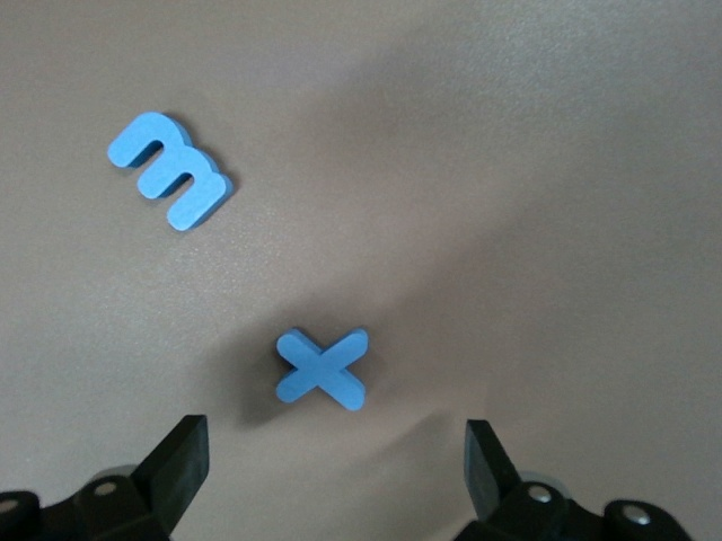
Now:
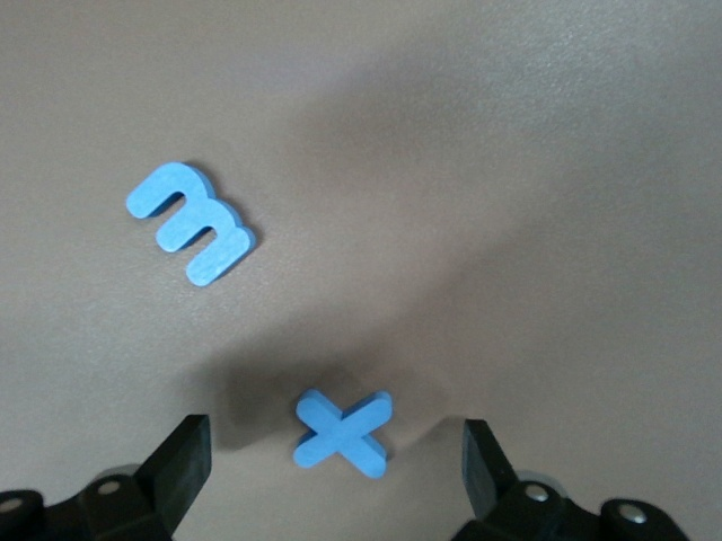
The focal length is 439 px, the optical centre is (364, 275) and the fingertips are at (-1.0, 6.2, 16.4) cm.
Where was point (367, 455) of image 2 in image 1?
[345, 389]
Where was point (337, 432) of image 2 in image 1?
[317, 366]
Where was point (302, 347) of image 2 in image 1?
[282, 288]
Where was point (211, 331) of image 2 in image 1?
[195, 276]
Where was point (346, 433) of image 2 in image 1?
[325, 367]
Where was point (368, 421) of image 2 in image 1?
[345, 355]
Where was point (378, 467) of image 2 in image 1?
[356, 399]
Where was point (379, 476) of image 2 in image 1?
[358, 408]
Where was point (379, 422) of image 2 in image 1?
[356, 355]
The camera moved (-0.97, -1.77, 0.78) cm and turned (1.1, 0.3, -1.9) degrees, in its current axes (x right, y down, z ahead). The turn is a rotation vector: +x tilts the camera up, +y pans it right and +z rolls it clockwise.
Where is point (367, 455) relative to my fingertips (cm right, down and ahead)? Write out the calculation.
In image 1: (345, 389)
Lens distortion: small
Without the rotation = (345, 389) rotated by (-1.1, -0.3, 1.9) degrees = (339, 397)
Parallax in y = 397 - 455 = -58 px
Pixels from centre = 397 - 275 = 122 px
Depth = (focal length × move down - pixels from centre × move ahead) / parallax = (439 × (-1.77) - 122 × 0.78) / (-58) = (-777.03 - 95.16) / (-58) = -872.19 / (-58) = 15.0 cm
Right of the camera = (x - centre x) × depth / focal length = (367 - 364) × 15.0 / 439 = 0.1 cm
Down from the camera = (y - centre y) × depth / focal length = (455 - 275) × 15.0 / 439 = 6.2 cm
From the fingertips = (right, down, depth) - fingertips = (0.1, 6.2, 15.0) - (-1.0, 6.2, 16.4) = (1.1, 0.0, -1.4) cm
Between the fingers? yes
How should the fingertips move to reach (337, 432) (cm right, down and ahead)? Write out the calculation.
In image 1: (317, 366)
Lens distortion: small
Without the rotation = (317, 366) rotated by (-1.1, -0.3, 1.9) degrees = (311, 373)
Parallax in y = 373 - 432 = -59 px
Pixels from centre = 373 - 275 = 98 px
Depth = (focal length × move down - pixels from centre × move ahead) / parallax = (439 × (-1.77) - 98 × 0.78) / (-59) = (-777.03 - 76.44) / (-59) = -853.47 / (-59) = 14.5 cm
Right of the camera = (x - centre x) × depth / focal length = (337 - 364) × 14.5 / 439 = -0.9 cm
Down from the camera = (y - centre y) × depth / focal length = (432 - 275) × 14.5 / 439 = 5.2 cm
From the fingertips = (right, down, depth) - fingertips = (-0.9, 5.2, 14.5) - (-1.0, 6.2, 16.4) = (0.1, -1.0, -1.9) cm
Between the fingers? maybe
